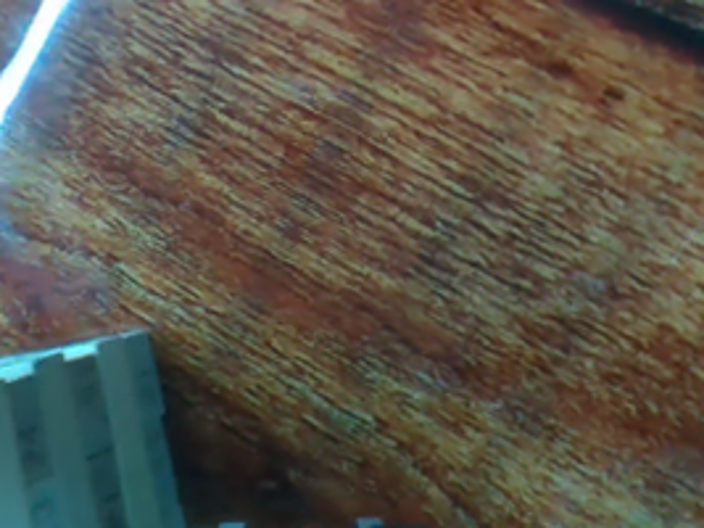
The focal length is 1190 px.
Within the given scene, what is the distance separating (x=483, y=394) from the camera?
315mm

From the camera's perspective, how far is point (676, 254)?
0.972 feet

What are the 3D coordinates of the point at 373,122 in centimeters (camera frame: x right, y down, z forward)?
(0.6, -3.8, 31.8)

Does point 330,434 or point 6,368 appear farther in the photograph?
point 330,434

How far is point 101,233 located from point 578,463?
0.491ft

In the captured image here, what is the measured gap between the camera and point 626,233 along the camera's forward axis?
0.983ft

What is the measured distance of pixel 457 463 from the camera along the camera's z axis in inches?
12.58

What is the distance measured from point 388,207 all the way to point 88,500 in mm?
108

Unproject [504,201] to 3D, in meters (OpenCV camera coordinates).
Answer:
(0.040, -0.016, 0.309)

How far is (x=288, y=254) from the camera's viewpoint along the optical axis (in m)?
0.330

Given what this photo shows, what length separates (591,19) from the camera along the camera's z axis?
0.976 feet

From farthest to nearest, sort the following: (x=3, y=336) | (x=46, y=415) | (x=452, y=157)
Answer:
(x=3, y=336), (x=452, y=157), (x=46, y=415)

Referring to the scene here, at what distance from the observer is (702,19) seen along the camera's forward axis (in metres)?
0.290

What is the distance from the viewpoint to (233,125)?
33.1 cm

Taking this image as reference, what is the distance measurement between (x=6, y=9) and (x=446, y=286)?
15.6 cm

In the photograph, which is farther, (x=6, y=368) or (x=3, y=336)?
(x=3, y=336)

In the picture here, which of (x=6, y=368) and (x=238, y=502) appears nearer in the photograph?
(x=6, y=368)

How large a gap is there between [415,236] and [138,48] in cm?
9.8

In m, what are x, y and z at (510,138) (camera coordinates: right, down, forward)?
(0.041, -0.032, 0.306)

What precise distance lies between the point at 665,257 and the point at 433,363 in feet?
0.217

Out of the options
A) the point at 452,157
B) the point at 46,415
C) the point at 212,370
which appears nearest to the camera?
the point at 46,415

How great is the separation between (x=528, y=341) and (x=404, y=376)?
0.115 ft

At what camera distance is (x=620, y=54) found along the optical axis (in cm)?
29.6
